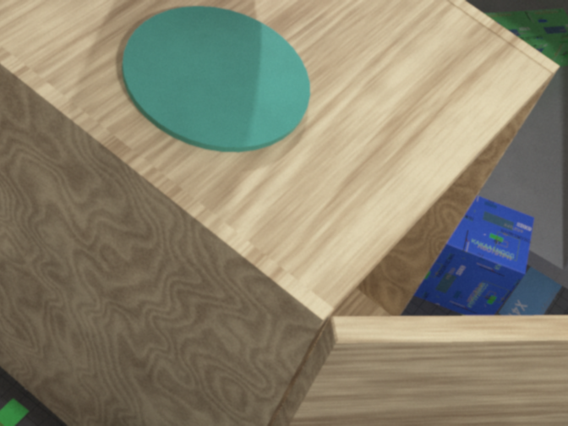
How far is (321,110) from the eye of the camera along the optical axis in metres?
0.576

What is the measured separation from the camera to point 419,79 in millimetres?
609

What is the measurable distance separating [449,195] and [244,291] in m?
0.269

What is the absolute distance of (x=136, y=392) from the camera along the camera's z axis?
0.657 metres

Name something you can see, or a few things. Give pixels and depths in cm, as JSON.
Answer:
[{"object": "coaster", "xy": [215, 79], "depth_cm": 56.5}]

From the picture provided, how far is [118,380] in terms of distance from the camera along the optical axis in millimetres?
662

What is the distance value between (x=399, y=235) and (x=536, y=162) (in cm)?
49.5

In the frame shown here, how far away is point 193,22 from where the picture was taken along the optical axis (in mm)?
586

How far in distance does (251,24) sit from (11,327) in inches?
10.64

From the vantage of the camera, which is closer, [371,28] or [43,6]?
[43,6]

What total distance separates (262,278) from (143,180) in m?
0.075

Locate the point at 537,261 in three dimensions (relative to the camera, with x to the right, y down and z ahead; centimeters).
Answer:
(22.0, 4.2, 93.5)

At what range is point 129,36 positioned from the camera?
1.880 feet

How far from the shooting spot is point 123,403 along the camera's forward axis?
0.677 meters

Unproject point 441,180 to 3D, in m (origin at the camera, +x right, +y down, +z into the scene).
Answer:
(0.083, -0.017, 0.567)

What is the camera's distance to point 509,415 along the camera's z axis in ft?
1.945
